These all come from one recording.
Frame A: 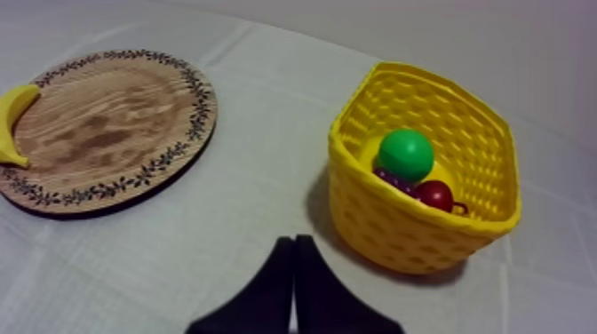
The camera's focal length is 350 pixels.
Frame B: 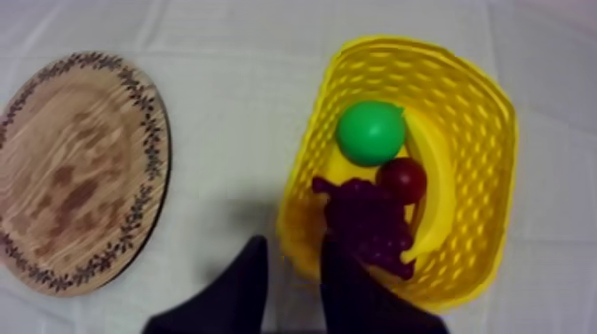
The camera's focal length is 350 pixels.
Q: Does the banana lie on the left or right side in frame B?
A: Right.
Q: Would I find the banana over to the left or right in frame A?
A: Left.
